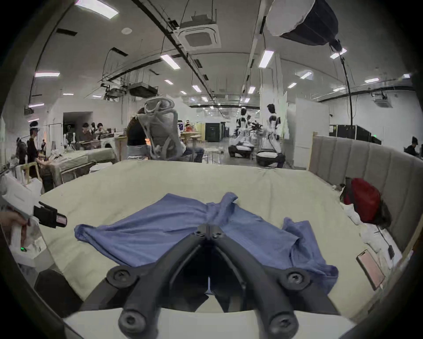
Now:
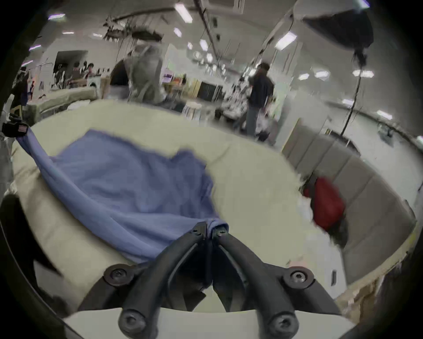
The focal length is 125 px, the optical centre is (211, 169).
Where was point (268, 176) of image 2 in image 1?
[313, 198]
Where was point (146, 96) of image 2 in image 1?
[168, 151]
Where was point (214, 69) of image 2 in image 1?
[212, 109]
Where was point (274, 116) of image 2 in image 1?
[283, 136]
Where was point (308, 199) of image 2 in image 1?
[351, 205]
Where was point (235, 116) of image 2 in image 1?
[249, 148]
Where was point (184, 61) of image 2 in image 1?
[183, 108]
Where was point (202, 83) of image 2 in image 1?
[206, 125]
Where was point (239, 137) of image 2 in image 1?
[270, 169]
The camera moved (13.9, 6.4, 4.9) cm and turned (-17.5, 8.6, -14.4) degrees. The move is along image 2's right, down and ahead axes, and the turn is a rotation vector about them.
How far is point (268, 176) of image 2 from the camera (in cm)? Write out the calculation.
Same point in image 1: (313, 198)
Lens distortion: too large to triangulate
Depth ≈ 55.4 cm
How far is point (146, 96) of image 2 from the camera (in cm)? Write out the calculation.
Same point in image 1: (168, 151)
Lens distortion: too large to triangulate
Depth ≈ 107.2 cm
